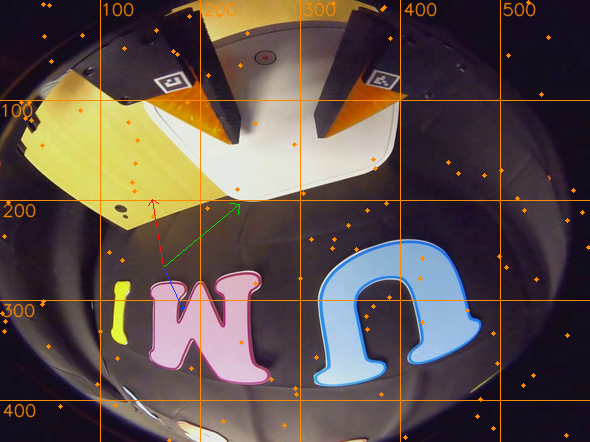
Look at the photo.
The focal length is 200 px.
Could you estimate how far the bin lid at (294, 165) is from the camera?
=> 204 millimetres
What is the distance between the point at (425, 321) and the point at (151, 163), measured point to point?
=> 784 millimetres
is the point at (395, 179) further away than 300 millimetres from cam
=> Yes
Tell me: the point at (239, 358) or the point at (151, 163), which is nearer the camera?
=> The point at (239, 358)
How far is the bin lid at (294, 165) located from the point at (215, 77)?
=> 144 millimetres
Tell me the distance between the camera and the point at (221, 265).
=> 454 millimetres
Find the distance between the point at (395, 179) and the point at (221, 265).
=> 522 millimetres
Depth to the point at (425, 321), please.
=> 248 millimetres
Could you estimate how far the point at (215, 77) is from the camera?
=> 65 millimetres
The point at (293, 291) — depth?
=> 372 millimetres
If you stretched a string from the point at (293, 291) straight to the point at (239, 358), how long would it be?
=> 207 millimetres
